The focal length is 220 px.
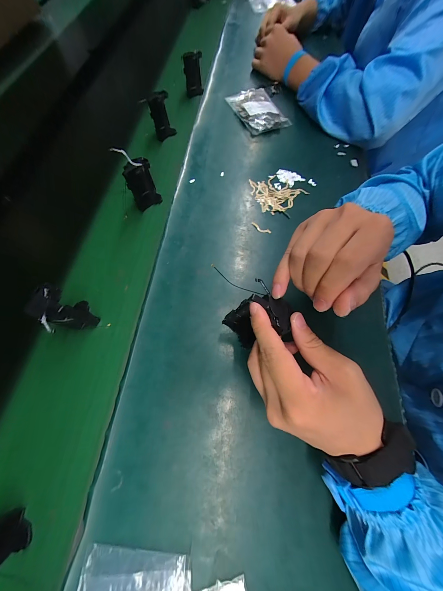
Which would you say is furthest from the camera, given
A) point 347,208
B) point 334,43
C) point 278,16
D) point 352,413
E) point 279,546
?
point 334,43

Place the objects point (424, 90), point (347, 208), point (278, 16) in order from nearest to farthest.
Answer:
point (347, 208)
point (424, 90)
point (278, 16)

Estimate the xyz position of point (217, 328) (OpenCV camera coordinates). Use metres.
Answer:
(-0.005, 0.045, 0.297)

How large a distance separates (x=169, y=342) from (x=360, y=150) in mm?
525

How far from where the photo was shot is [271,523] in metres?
0.218

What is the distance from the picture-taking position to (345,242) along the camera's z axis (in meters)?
0.177

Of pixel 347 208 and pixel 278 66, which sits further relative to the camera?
pixel 278 66

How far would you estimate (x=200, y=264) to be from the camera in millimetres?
337

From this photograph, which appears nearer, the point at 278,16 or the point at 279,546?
the point at 279,546

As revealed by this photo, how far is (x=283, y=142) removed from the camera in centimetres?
45.2

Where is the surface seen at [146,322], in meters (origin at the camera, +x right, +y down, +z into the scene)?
(-0.102, 0.036, 0.295)

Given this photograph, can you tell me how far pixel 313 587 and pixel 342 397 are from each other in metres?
0.195

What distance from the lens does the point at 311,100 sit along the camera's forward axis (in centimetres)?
44.6

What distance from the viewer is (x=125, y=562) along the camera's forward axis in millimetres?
202

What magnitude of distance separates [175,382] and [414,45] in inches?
24.22

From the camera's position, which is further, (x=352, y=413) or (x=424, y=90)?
(x=424, y=90)

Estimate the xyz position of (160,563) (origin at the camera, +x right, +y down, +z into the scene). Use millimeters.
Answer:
(-55, 242, 197)

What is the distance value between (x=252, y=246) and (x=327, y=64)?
394 millimetres

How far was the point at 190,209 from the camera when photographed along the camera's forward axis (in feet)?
1.227

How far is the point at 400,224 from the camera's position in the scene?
0.890 ft

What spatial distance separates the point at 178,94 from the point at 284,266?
1.816 ft

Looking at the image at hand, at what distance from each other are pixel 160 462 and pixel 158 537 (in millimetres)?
59

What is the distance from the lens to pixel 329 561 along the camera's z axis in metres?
0.207
